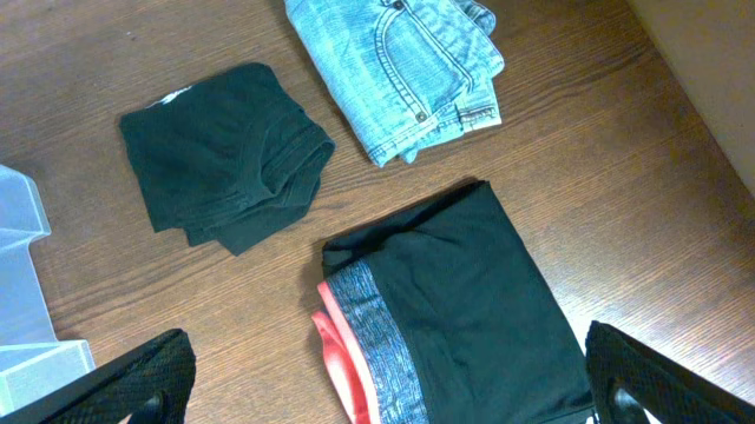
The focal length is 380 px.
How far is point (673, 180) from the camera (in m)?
0.383
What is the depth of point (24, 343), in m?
0.332
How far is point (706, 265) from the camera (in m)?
0.369
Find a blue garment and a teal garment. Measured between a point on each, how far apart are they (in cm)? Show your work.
Blue garment: at (407, 58), depth ≈ 35.1 cm
Teal garment: at (229, 148), depth ≈ 33.7 cm
Offset in the image plane ≈ 18.0 cm
Depth offset = 35.1 - 33.7 = 1.4 cm
Distance = √(offset in the image plane² + depth offset²) = √(18.0² + 1.4²) = 18.1 cm
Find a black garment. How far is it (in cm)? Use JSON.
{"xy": [463, 287], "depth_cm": 33.7}
